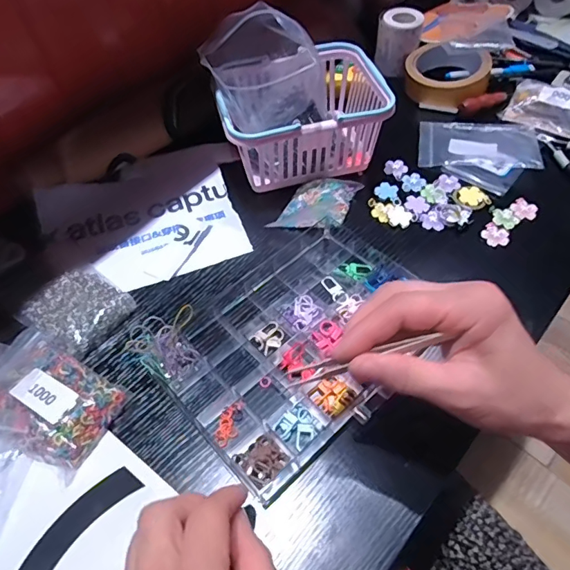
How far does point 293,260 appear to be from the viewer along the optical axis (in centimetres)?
43.2

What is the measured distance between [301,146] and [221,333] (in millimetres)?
189

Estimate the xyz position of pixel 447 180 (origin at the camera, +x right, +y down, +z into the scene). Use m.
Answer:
(0.166, -0.106, 0.479)

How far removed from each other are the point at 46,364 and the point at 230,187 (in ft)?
0.792

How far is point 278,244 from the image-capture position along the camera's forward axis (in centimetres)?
44.2

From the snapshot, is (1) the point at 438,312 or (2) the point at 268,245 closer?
(1) the point at 438,312

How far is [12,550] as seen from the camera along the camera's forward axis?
29.9 centimetres

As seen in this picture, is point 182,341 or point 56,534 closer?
point 56,534

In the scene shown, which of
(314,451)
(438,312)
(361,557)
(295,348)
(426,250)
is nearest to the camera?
(438,312)

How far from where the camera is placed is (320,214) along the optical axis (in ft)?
1.449

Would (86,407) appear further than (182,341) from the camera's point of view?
No

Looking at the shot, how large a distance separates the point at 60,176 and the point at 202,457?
0.309 m

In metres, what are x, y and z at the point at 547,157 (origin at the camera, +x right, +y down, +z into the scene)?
(0.270, -0.131, 0.484)

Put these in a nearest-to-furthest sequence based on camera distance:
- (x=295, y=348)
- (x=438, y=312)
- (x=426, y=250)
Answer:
(x=438, y=312), (x=295, y=348), (x=426, y=250)

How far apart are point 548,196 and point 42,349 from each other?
19.00 inches

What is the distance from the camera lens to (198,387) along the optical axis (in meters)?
0.359

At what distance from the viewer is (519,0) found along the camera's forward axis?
62.9 centimetres

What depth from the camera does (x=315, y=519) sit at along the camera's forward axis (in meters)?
0.310

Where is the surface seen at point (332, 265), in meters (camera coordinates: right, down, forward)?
(0.043, -0.018, 0.424)

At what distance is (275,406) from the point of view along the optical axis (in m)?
0.347

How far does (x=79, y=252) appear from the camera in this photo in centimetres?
44.5

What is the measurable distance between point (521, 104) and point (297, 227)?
0.303 metres

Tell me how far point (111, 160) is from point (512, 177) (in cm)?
40.8
